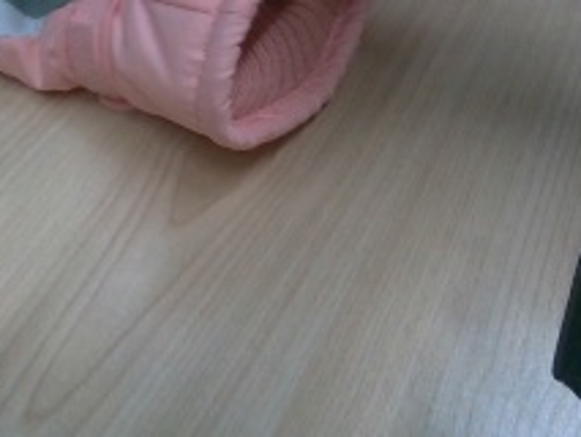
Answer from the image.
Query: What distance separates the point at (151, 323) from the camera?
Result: about 13.5 cm
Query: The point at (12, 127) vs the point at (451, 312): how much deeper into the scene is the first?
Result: about 3.5 cm
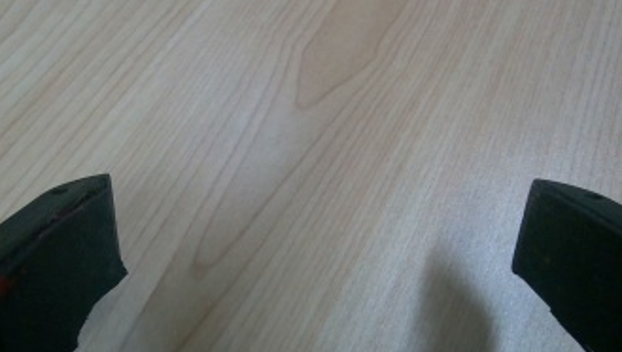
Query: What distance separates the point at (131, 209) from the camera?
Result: about 11.4 cm
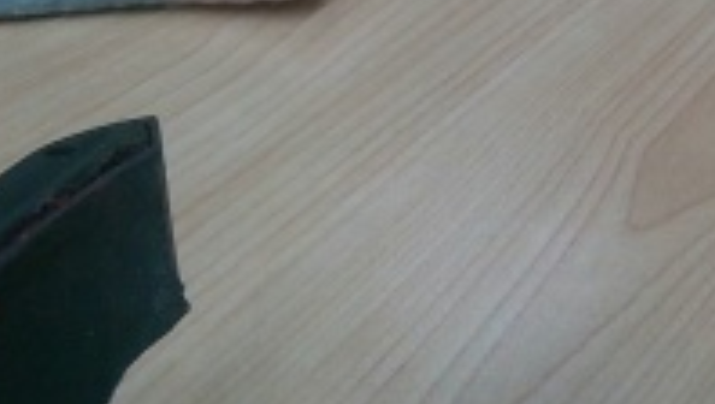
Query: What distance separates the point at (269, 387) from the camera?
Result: about 14.7 cm
